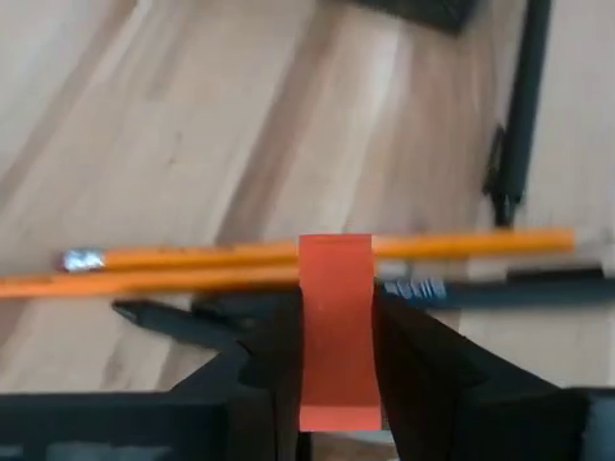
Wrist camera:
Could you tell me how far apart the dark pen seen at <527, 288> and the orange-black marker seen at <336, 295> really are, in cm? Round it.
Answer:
~7cm.
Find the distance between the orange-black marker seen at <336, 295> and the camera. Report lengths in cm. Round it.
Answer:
~10cm.
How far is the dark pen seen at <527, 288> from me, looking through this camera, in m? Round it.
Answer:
~0.13m.
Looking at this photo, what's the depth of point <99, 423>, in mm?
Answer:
~35mm.
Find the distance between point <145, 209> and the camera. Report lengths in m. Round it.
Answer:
~0.16m.
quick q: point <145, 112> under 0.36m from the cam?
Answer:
Yes.
